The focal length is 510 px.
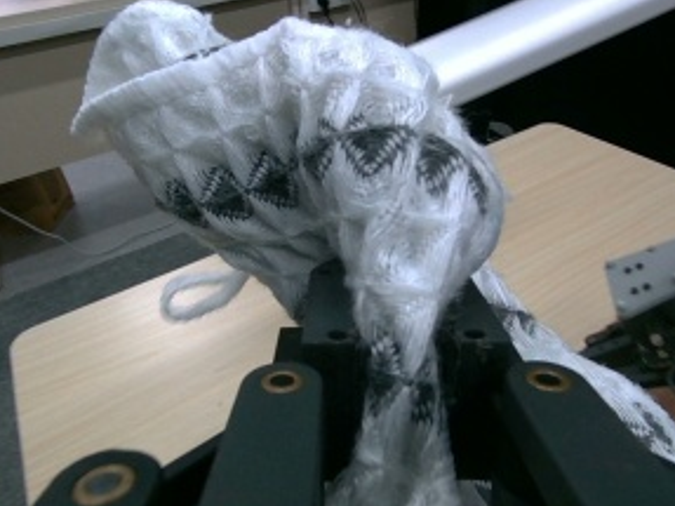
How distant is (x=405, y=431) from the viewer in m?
0.074

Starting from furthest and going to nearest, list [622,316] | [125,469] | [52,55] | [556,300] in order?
[52,55] → [556,300] → [622,316] → [125,469]

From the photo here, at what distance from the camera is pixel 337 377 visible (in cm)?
7.7

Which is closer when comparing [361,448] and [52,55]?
[361,448]

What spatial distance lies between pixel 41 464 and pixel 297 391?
1.432 feet

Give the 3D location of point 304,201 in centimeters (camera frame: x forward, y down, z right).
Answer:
(9.7, -1.0, -0.6)

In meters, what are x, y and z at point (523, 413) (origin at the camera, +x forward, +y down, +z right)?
(0.065, 0.021, 0.024)

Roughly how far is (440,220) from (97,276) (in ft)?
5.803

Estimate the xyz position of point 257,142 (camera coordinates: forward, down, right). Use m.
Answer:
(0.097, -0.021, -0.015)

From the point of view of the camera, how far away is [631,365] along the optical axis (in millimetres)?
334

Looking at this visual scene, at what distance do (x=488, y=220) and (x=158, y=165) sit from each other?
0.213 feet

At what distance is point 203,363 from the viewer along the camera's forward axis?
1.558 feet

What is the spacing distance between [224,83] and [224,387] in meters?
0.394

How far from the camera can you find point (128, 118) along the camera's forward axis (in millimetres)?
100

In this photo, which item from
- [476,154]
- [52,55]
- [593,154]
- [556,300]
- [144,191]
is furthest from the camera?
[144,191]

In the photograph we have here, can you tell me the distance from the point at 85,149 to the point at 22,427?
4.375ft

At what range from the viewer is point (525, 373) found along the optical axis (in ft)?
0.238

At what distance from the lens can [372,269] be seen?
0.264 ft

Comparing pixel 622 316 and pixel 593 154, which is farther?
pixel 593 154

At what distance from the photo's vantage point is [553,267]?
0.541 metres

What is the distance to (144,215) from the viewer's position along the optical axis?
6.374 ft

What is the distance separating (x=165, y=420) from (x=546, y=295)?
0.377m

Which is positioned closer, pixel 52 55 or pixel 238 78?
pixel 238 78
